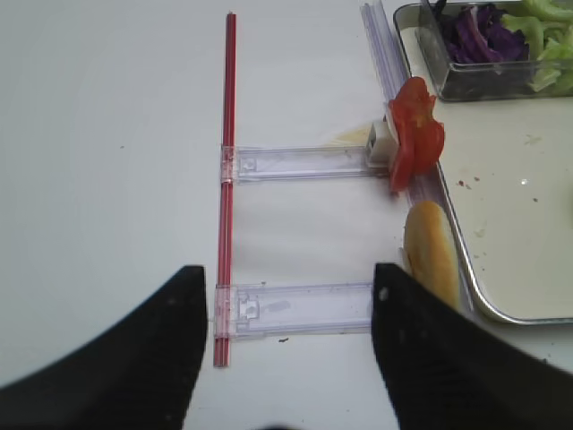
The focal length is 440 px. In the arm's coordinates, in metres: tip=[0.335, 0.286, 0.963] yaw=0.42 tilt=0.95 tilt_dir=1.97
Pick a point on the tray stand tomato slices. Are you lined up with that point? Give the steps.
Tray stand tomato slices: pixel (414, 134)
Spot straight below the gripper: (279, 406)
Error right in the image ≈ 0.111 m
Error up in the image ≈ 0.196 m
Image right, in the arm's axes = (cos(yaw), sin(yaw)) = (cos(0.42), sin(0.42)) = (0.913, 0.408)
Image up, in the arm's axes = (-sin(yaw), cos(yaw)) = (-0.408, 0.913)
Move = error right × image right + error up × image up = 0.111 × (0.913, 0.408) + 0.196 × (-0.408, 0.913) = (0.021, 0.224) m
Goal = tip + move = (0.335, 0.286) + (0.021, 0.224) = (0.356, 0.510) m
Distance to move = √(0.021² + 0.224²) = 0.225 m
Lined up (within 0.02 m)? 0.225 ≥ 0.02, so no
